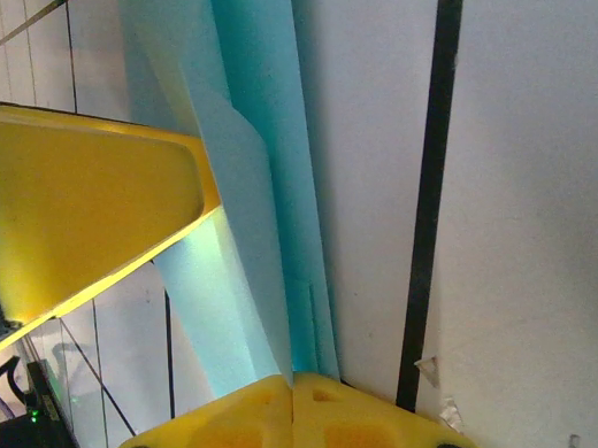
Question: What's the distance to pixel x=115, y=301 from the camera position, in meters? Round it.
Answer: The depth is 0.21 m.

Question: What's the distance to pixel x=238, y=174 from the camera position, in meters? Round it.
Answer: The depth is 0.09 m.

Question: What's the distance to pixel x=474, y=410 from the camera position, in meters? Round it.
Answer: The depth is 0.07 m.

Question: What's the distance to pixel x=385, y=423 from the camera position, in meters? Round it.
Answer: The depth is 0.07 m.

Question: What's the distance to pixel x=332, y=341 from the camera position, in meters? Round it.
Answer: The depth is 0.09 m.

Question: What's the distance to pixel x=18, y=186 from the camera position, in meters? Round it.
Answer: The depth is 0.07 m.

